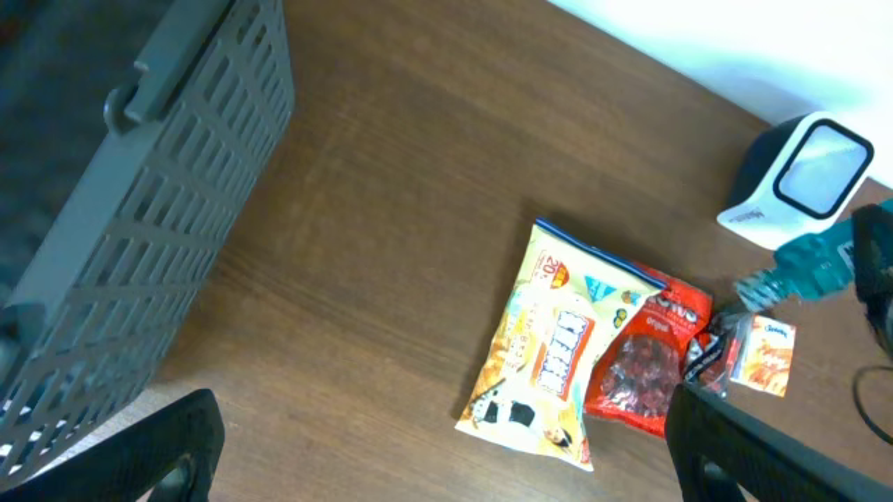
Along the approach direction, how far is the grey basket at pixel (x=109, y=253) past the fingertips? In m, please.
That'd be 0.129 meters.
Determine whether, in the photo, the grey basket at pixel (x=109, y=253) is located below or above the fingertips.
The grey basket at pixel (x=109, y=253) appears above the fingertips in the photo.
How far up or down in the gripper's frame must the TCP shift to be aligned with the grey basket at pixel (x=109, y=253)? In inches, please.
Go 1.0 inches down.
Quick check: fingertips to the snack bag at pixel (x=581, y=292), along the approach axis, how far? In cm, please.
Close to 30.1 centimeters.
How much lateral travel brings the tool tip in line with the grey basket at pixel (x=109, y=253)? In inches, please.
6.6 inches to the left, more or less.
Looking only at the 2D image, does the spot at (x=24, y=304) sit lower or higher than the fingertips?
In the 2D image, the spot at (x=24, y=304) appears higher than the fingertips.
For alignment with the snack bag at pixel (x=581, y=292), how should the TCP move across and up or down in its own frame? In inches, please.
The gripper should go 5.0 inches to the right and 6.0 inches down.
